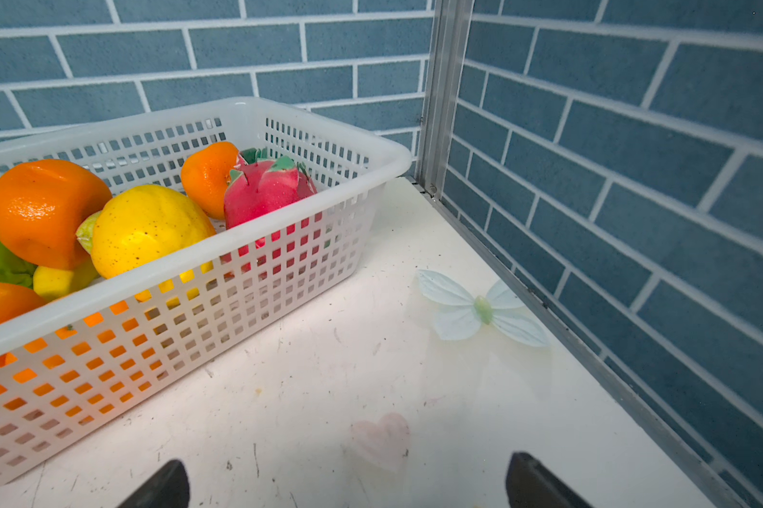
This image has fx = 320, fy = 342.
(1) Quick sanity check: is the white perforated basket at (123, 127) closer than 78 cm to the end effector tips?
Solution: Yes.
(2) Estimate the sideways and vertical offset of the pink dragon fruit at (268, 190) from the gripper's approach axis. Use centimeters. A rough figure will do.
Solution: Left by 5 cm, up by 4 cm.
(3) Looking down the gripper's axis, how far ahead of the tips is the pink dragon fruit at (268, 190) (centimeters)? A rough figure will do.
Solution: 18 cm.
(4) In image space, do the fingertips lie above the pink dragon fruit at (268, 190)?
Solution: No.
